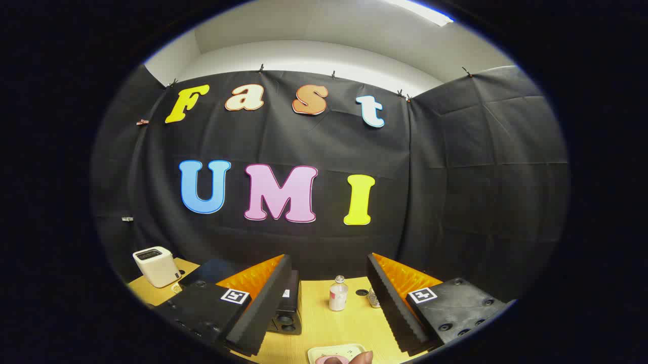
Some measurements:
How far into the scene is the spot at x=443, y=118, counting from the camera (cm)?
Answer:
73.0
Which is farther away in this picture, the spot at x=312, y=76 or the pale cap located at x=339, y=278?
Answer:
spot at x=312, y=76
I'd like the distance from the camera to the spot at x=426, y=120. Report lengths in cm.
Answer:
85.6
